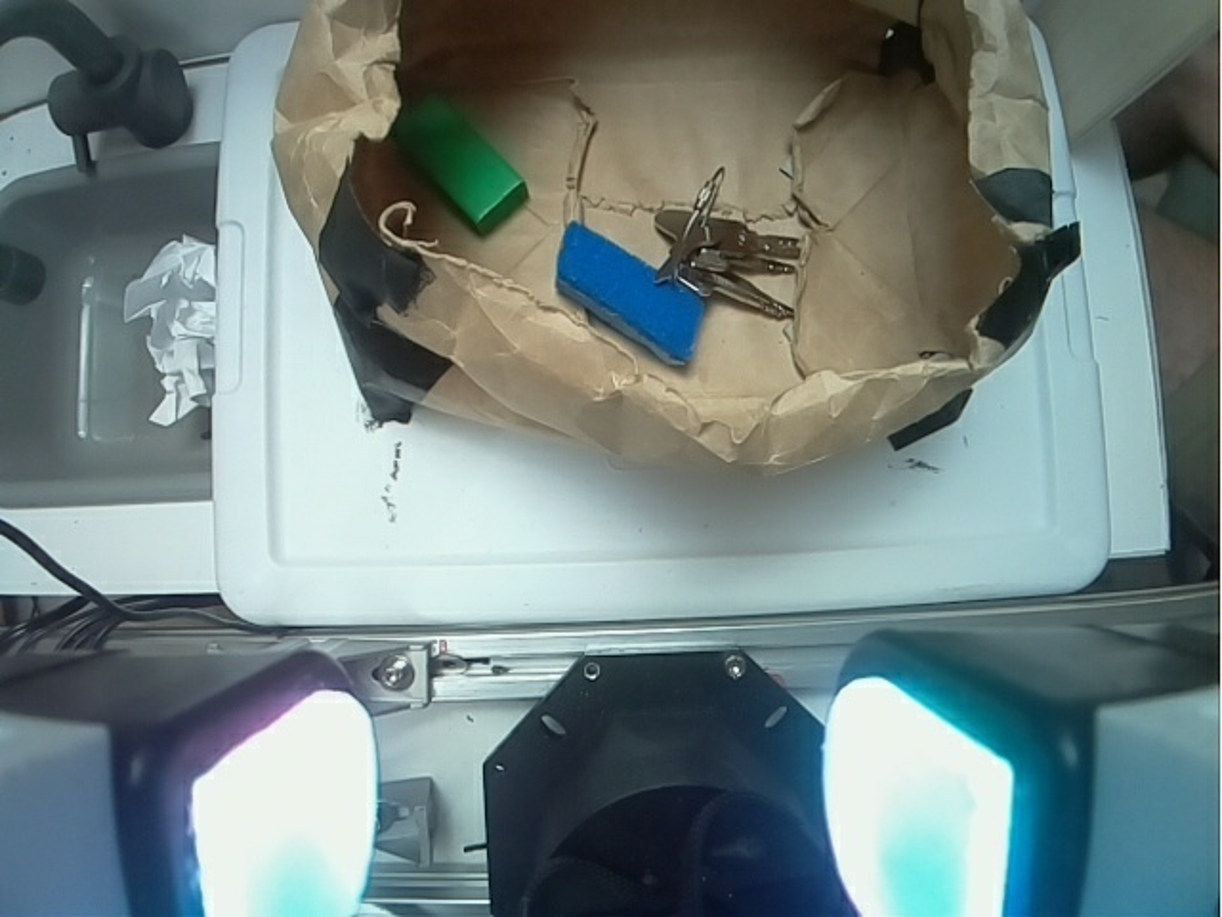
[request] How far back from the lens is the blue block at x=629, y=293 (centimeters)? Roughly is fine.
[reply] Close to 27 centimeters.
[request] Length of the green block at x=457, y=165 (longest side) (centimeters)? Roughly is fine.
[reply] Roughly 7 centimeters at its longest.
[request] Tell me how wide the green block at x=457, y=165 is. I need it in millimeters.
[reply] Just about 30 millimeters.
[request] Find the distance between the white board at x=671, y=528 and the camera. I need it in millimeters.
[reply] Roughly 281 millimeters.
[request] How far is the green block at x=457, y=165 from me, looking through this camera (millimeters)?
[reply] Close to 277 millimeters.
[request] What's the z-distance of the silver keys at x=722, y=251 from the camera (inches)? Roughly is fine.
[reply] The silver keys at x=722, y=251 sits about 11 inches away.
